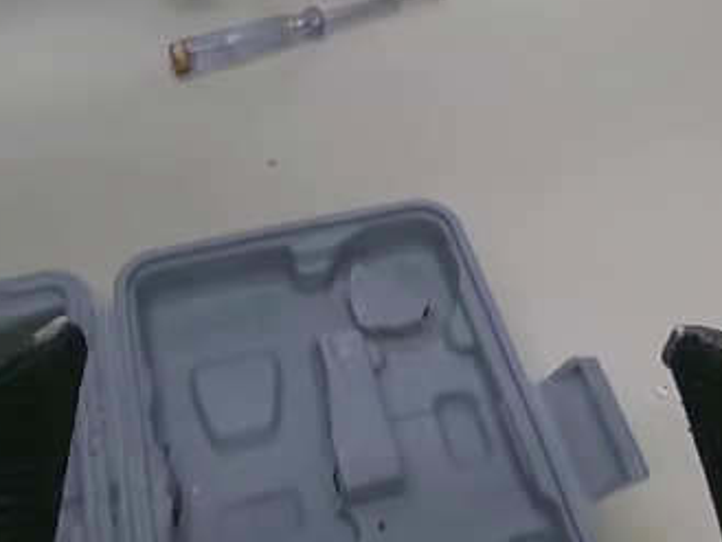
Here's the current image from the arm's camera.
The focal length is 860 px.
Q: Range to the tray at x=361, y=477? Roughly is fine.
A: 10 inches.
Q: Which sits further from the lens, the surface at x=275, y=277 or the surface at x=126, y=483?
A: The surface at x=275, y=277.
Q: Looking at this photo, is the surface at x=420, y=44 farther from the camera than the surface at x=477, y=479? Write 1 for yes and 0 for no.
A: 1
Q: Give me the range from the camera to the surface at x=378, y=77. Roughly is fine.
A: 15 inches.
Q: What's the depth to the surface at x=152, y=540? Roughly is fine.
A: 9 inches.
Q: I want to know how far the surface at x=213, y=396 is from the camera. Roughly is fine.
A: 11 inches.
